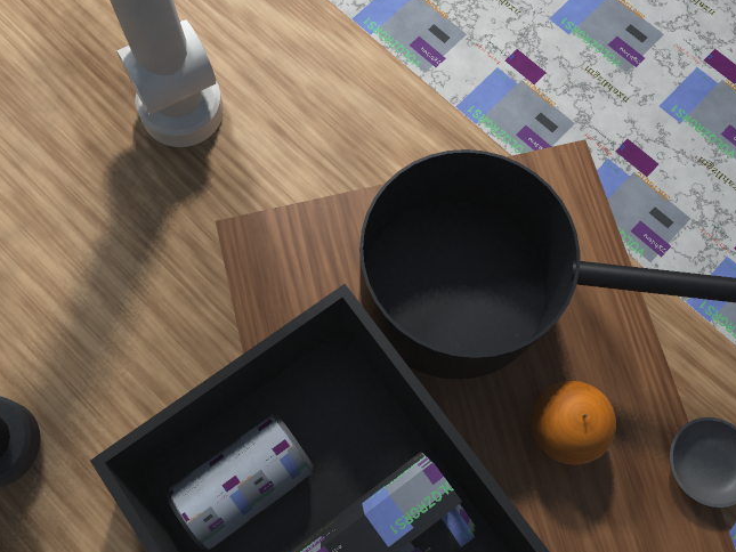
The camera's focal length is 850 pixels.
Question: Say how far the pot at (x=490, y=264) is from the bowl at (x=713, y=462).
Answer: Roughly 290 mm

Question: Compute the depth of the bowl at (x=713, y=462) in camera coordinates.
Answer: Roughly 826 mm

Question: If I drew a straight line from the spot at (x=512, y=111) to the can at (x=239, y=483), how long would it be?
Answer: Roughly 1254 mm

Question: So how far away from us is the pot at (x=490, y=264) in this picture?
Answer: Roughly 881 mm

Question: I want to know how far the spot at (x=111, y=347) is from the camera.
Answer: Roughly 846 mm

